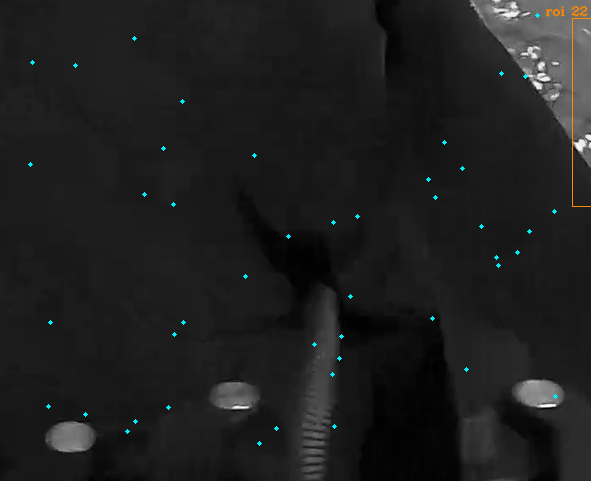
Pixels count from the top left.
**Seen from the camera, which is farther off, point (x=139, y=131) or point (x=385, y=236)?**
point (x=139, y=131)

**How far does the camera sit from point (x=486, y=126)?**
about 135 mm

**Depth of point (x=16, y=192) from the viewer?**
about 148 mm

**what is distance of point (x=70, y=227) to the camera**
about 142 mm

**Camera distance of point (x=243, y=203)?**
about 138 mm

